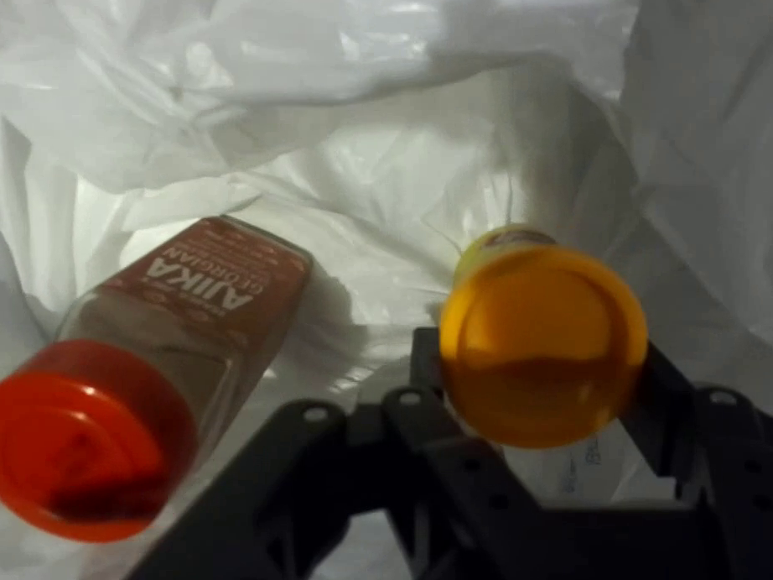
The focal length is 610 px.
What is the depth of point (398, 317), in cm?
22.6
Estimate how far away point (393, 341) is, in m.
0.228
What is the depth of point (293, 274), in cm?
20.3
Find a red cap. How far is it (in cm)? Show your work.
Location: (84, 436)
Endpoints: (0, 383), (167, 497)
Size in pixels = √((167 - 0)² + (497 - 383)²) = 202 px
Real size ≈ 4.2 cm
Distance from the camera = focal length · real size / size in pixels = 610 · 4.2 / 202 = 12.7 cm
